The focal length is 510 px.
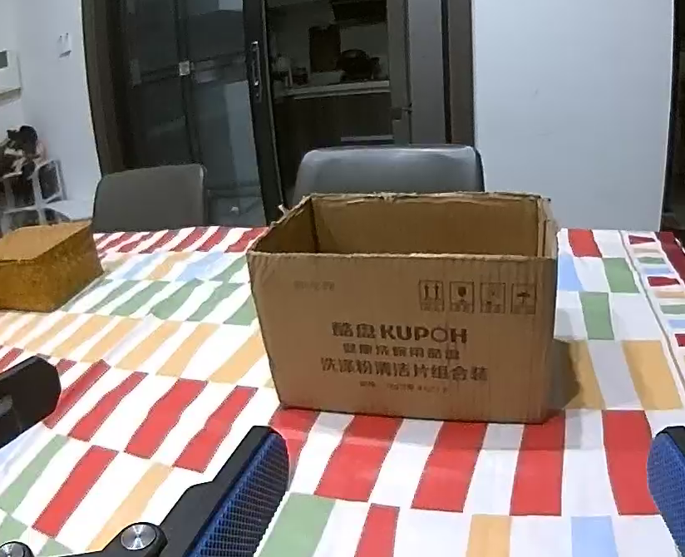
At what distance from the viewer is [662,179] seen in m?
1.317

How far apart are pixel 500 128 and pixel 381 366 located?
124.1 cm

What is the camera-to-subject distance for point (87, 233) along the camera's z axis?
2.670 ft

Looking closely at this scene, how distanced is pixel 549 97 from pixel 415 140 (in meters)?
0.567

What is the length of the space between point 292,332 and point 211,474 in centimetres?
13.7

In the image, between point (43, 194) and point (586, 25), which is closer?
point (586, 25)

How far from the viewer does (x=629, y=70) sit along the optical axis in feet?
4.015

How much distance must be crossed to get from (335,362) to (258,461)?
306 mm

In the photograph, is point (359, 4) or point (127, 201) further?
point (359, 4)

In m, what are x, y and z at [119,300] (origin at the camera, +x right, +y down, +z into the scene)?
(-0.348, 0.031, 0.738)

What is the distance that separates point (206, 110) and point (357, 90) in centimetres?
182.5

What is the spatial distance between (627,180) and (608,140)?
14.2 cm

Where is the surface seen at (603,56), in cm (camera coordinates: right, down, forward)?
(71.5, -65.5, 123.6)

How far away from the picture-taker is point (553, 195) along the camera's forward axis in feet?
4.821

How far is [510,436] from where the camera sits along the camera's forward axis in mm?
378

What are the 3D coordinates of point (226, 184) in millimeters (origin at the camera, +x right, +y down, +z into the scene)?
(-479, -370, 2022)

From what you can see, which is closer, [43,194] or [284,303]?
[284,303]

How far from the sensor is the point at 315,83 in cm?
383.9

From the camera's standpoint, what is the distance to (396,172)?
95.6 centimetres

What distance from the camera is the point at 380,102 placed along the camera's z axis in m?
3.534

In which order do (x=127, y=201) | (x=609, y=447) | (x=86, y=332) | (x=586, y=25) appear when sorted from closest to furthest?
(x=609, y=447)
(x=86, y=332)
(x=127, y=201)
(x=586, y=25)

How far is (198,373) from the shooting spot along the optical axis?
1.743ft

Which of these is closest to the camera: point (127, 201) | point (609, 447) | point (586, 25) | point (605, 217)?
point (609, 447)
